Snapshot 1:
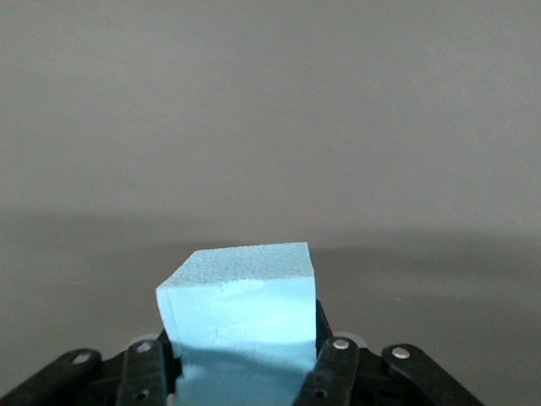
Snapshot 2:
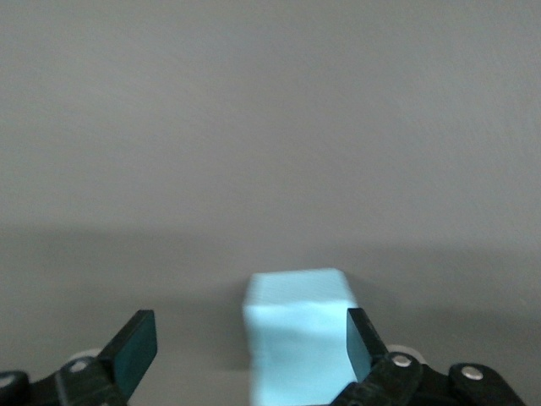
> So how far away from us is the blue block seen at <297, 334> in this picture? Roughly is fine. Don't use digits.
two hundred three millimetres
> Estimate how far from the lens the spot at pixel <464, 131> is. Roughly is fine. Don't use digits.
two hundred twenty-three millimetres
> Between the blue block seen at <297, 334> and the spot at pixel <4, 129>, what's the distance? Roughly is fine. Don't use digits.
two hundred sixty-one millimetres
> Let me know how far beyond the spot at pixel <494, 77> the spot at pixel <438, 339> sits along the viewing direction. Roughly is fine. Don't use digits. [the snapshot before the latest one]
thirty-five millimetres
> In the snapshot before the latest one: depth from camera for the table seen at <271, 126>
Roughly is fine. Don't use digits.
two hundred forty-one millimetres
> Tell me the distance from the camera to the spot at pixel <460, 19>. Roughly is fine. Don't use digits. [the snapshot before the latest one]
two hundred nineteen millimetres
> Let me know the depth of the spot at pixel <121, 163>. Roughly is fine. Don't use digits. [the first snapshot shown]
two hundred fifty-five millimetres
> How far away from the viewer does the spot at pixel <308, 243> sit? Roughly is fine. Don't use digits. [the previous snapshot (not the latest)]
two hundred fifty-three millimetres
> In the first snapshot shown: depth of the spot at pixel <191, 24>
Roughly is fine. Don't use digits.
two hundred thirty-four millimetres
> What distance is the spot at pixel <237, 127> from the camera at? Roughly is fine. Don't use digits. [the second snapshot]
two hundred thirty-three millimetres
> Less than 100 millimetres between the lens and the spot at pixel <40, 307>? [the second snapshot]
no
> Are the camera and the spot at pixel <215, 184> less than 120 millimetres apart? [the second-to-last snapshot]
no
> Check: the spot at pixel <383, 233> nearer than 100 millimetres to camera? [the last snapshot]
no
